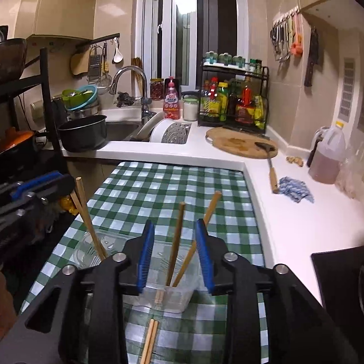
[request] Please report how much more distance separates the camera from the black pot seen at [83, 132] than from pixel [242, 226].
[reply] Roughly 14.4 cm.
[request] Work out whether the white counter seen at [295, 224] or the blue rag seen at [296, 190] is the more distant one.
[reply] The blue rag.
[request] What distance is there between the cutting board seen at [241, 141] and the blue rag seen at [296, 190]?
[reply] Roughly 36.7 cm.
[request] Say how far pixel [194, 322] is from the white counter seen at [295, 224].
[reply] Roughly 31.5 cm.
